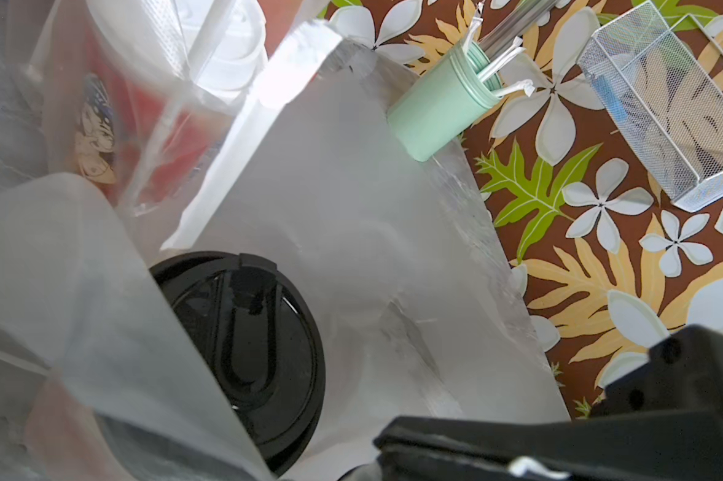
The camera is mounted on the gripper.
Operator: What's the real length of the green cup, longest dimension?
Robot: That's around 5.9in.
Operator: how far apart the green cup at pixel (x=449, y=98) and the black lid at pixel (x=241, y=310)
Robot: About 21.2in apart.
Operator: Which of the green cup and the black lid at pixel (x=241, y=310) is at the front, depth-wise?
Robot: The black lid is closer to the camera.
Operator: For a two-finger grasp, how wide is the green cup?
Robot: About 3.8in, judging by the image.
